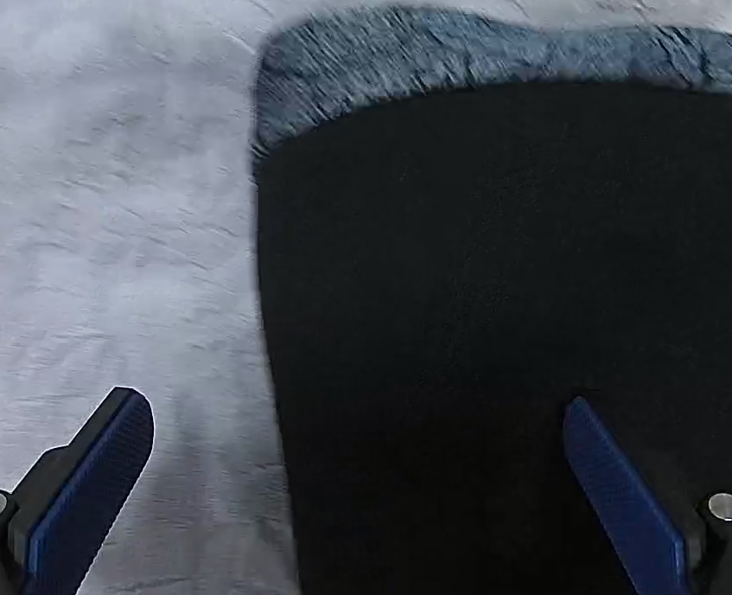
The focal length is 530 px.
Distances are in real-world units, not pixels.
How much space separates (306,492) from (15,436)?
0.272 ft

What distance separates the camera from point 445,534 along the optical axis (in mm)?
128

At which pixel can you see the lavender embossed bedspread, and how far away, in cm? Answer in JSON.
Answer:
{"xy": [7, 137], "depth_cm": 12.9}

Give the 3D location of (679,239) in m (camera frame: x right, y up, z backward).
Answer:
(0.101, 0.016, -0.150)

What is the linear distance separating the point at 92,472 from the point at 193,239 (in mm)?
74

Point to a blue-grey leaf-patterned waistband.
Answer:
(532,59)

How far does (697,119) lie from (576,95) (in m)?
0.047

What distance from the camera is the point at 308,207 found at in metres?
0.146

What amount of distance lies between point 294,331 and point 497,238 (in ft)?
0.204

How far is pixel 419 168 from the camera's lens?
0.150 metres

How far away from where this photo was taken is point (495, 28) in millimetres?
159

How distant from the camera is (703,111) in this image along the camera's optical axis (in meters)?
0.152

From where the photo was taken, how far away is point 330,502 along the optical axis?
0.431 feet

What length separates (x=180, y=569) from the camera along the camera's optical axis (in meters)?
0.125

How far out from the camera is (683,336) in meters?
0.144

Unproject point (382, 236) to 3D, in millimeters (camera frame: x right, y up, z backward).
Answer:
(5, 17, -147)
